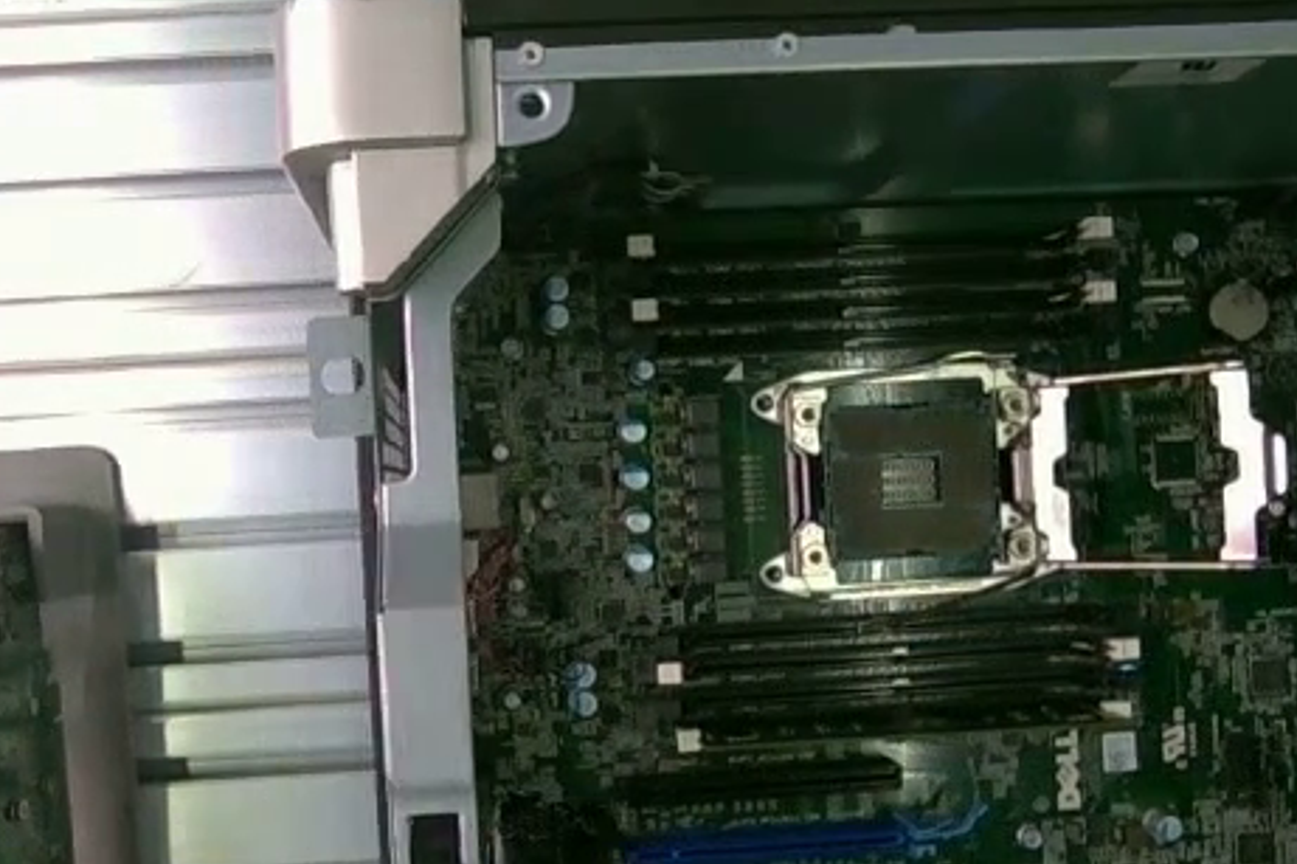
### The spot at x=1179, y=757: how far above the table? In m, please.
0.015

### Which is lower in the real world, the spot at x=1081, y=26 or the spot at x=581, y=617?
spot at x=581, y=617

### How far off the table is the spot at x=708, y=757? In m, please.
0.018

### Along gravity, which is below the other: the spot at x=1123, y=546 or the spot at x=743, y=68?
spot at x=1123, y=546

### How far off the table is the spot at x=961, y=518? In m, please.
0.019

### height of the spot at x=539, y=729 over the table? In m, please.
0.018

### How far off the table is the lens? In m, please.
0.379

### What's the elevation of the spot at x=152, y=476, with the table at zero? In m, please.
0.000

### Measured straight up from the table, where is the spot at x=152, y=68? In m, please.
0.000

